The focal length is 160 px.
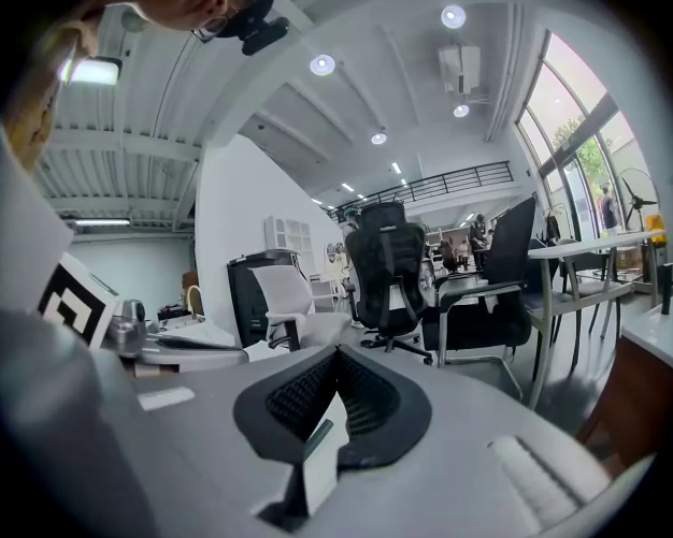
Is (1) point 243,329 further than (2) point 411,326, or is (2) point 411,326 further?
(1) point 243,329

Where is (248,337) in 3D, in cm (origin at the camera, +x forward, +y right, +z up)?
(133.7, -81.2, -64.2)

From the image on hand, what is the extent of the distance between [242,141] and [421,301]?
3.75 m

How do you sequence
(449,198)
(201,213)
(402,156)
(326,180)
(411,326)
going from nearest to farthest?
(411,326)
(201,213)
(449,198)
(402,156)
(326,180)

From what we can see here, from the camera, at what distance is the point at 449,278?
919 mm

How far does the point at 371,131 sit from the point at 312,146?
7.045 feet

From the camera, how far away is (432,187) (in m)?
4.38

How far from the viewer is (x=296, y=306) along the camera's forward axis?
1195 mm

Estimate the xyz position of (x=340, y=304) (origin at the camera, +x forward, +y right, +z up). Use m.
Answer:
(3.631, 0.086, -0.808)

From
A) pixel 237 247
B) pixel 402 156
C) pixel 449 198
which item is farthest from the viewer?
pixel 402 156

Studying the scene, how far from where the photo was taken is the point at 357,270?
1.02m

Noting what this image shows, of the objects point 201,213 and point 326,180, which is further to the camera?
point 326,180

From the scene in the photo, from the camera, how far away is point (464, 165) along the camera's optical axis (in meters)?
3.78

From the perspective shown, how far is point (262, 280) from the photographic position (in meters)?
1.03

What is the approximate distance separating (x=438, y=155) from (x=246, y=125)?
624.0 centimetres

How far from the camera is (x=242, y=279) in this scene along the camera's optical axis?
4.317ft

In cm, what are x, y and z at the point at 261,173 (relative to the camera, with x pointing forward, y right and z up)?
(265.8, -142.7, 182.1)

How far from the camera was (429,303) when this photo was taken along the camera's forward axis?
1.00 m

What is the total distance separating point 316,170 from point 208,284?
6578 millimetres

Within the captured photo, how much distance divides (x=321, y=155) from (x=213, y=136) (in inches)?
207.27

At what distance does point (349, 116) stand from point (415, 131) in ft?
7.53

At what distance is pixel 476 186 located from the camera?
3.62 metres

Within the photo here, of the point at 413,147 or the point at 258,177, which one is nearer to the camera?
the point at 258,177
